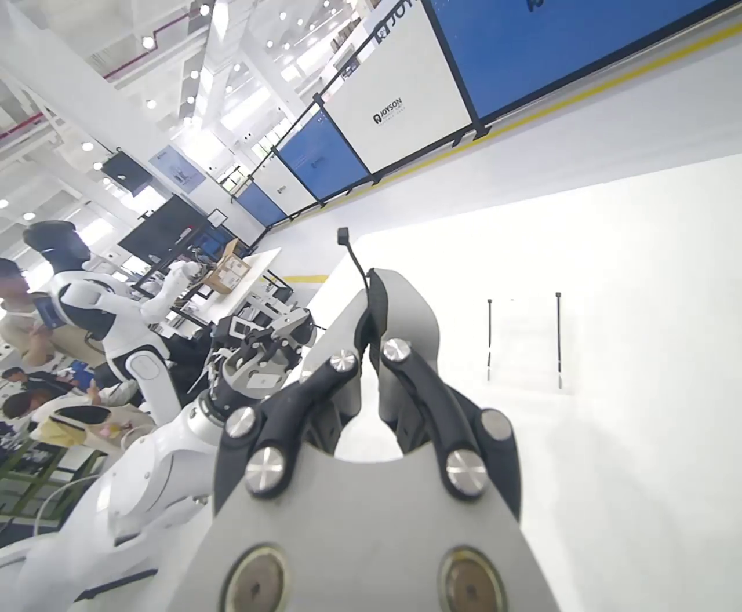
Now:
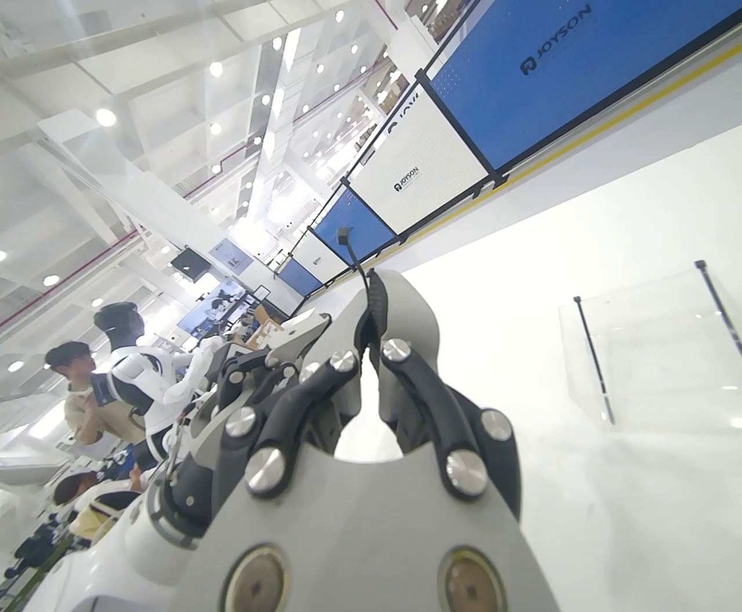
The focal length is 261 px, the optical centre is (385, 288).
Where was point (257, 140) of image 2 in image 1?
[204, 9]
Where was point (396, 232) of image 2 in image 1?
[370, 170]
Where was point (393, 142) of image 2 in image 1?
[379, 57]
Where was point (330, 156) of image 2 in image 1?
[301, 52]
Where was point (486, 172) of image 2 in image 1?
[469, 120]
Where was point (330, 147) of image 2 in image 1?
[301, 39]
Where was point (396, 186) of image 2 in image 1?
[376, 118]
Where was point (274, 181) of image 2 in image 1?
[228, 74]
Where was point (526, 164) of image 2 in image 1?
[510, 118]
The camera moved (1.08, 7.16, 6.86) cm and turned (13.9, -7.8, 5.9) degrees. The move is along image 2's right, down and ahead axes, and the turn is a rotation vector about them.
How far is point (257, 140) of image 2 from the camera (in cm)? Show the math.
Same point in image 1: (204, 9)
Lens distortion: small
Without the rotation = (204, 9) rotated by (-13.9, 7.8, -5.9) degrees = (260, 145)
Shift in y = 145 - 140 = 5 px, too small to triangulate
Estimated depth ≈ 528.3 cm
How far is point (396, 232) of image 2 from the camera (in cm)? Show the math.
Same point in image 1: (370, 170)
Lens distortion: small
Without the rotation = (370, 170) rotated by (-13.9, 7.8, -5.9) degrees = (397, 240)
Shift in y = 240 - 232 = 8 px, too small to triangulate
Estimated depth ≈ 299.3 cm
